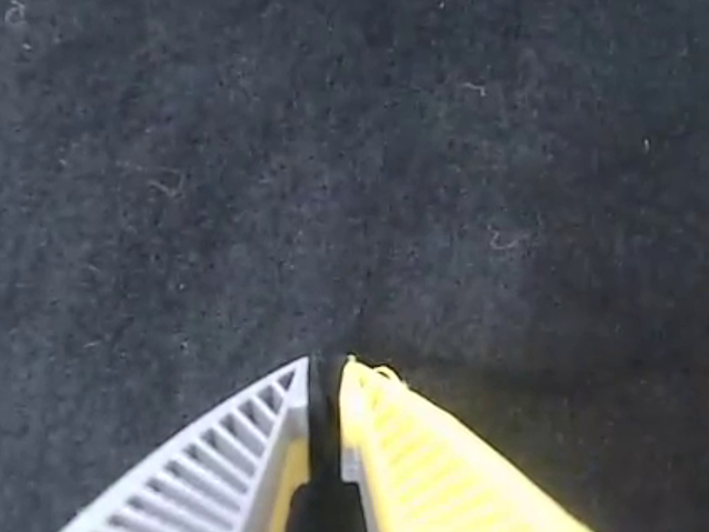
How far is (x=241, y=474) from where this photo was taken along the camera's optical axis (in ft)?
0.328

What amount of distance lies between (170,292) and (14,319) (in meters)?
0.029

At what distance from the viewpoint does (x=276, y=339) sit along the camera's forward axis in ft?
0.451

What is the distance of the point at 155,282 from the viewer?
0.139 metres

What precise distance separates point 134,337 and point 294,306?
0.030 metres

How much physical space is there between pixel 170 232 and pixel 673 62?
0.098 m

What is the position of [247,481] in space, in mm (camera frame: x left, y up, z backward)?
(14, -28, -99)

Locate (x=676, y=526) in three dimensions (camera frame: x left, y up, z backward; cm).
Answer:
(-5.6, -4.5, -13.3)

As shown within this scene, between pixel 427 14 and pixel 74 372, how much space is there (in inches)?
3.66

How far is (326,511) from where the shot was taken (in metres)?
0.130

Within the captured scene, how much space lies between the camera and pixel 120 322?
13.8cm

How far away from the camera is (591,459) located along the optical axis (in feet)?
0.441

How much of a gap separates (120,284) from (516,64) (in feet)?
0.275

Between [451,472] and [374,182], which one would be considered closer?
[451,472]

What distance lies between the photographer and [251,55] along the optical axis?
14.3 cm

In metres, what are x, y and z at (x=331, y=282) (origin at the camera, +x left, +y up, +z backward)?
(0.004, -0.003, -0.138)

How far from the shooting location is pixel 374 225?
0.456 feet

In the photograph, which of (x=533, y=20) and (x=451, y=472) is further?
(x=533, y=20)

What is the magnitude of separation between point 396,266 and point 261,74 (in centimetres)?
4.4

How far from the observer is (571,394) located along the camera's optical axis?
0.444 ft
